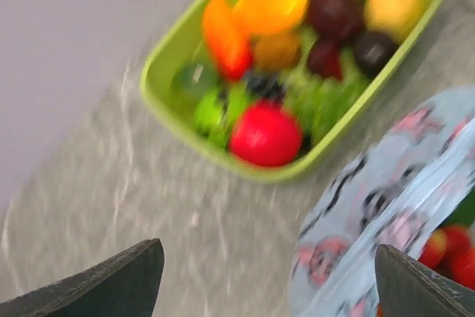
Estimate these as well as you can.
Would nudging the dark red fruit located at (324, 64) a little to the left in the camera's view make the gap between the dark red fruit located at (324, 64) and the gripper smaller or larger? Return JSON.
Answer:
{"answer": "smaller"}
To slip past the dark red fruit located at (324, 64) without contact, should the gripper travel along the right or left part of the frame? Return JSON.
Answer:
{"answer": "left"}
